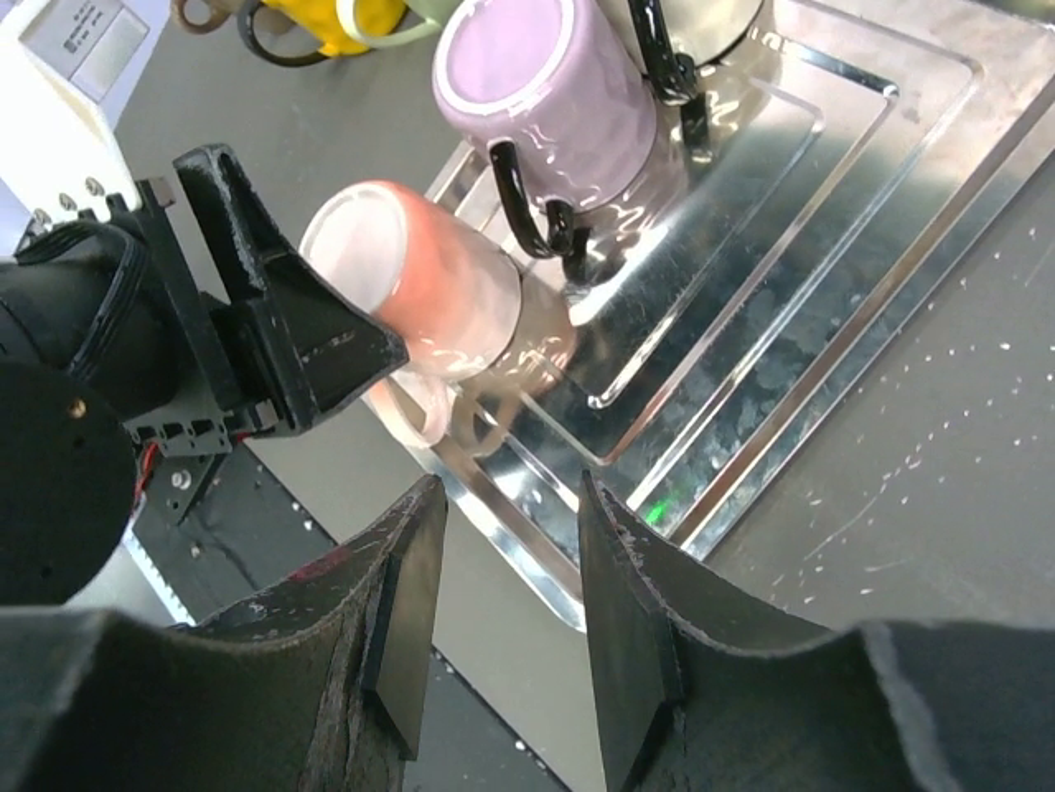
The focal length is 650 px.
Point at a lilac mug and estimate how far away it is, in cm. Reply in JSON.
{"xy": [536, 78], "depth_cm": 27.1}
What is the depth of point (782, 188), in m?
0.304
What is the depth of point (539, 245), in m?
0.318
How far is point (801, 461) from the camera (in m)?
0.283
